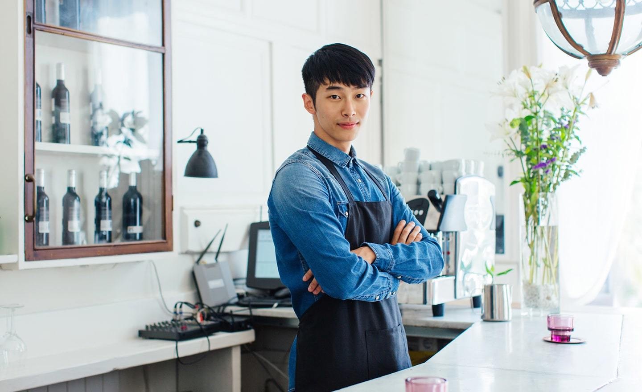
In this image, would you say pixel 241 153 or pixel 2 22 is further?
pixel 241 153

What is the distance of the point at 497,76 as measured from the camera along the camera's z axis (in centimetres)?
389

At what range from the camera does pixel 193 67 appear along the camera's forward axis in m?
3.23

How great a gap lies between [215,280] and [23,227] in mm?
1061

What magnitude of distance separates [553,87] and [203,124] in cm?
162

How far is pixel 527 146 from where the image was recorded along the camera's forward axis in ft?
8.74

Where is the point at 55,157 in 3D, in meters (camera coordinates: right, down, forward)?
(-0.96, -0.14, 2.44)

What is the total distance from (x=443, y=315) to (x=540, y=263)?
444 millimetres

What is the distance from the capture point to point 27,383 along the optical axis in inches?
83.4

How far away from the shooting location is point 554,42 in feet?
6.17

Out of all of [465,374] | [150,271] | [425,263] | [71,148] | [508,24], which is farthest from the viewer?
[508,24]

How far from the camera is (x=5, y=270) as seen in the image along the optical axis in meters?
2.46

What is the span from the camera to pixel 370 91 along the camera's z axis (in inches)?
77.9

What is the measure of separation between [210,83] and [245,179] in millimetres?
515

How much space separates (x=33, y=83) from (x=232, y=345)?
50.3 inches

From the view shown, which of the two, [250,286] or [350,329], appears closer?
[350,329]

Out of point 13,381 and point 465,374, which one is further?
point 13,381

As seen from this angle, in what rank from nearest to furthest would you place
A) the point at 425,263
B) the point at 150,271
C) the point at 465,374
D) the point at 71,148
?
1. the point at 465,374
2. the point at 425,263
3. the point at 71,148
4. the point at 150,271

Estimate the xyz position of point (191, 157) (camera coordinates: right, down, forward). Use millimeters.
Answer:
(-563, -166, 2951)

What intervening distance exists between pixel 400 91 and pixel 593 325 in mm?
2315

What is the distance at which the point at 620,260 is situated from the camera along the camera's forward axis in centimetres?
350

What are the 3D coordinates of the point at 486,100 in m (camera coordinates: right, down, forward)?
(0.97, -0.56, 3.95)

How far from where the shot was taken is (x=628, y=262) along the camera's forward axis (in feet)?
11.4
